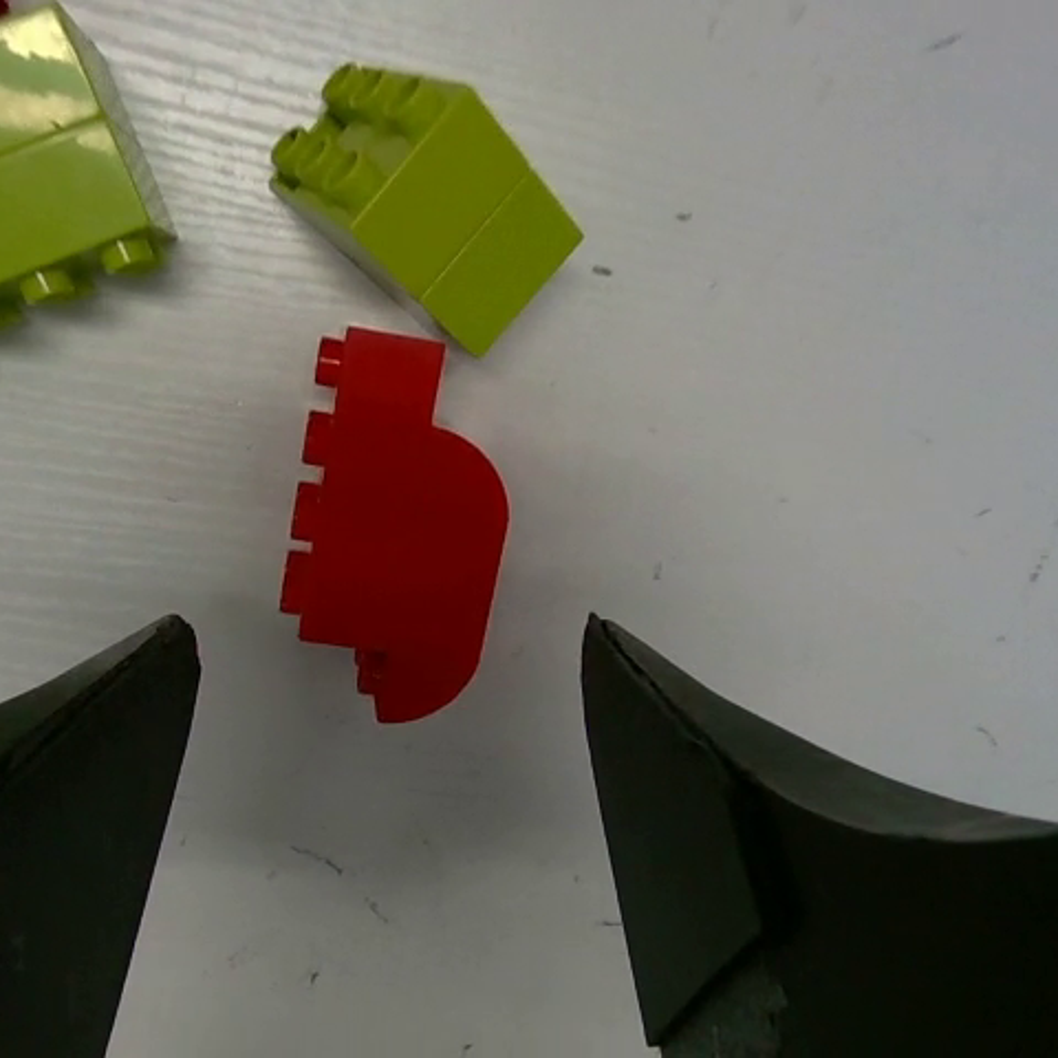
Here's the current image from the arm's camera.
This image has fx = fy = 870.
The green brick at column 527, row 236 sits 16.0cm from the camera.
